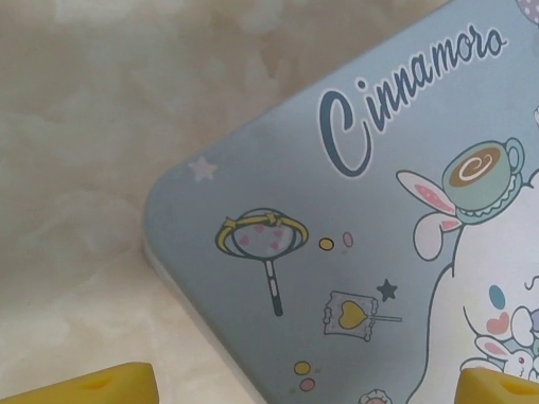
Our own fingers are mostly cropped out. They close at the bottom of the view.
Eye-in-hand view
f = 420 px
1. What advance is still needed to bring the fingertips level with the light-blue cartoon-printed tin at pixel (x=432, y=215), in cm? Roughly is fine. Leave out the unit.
4
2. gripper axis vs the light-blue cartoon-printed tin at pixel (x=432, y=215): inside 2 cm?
No.
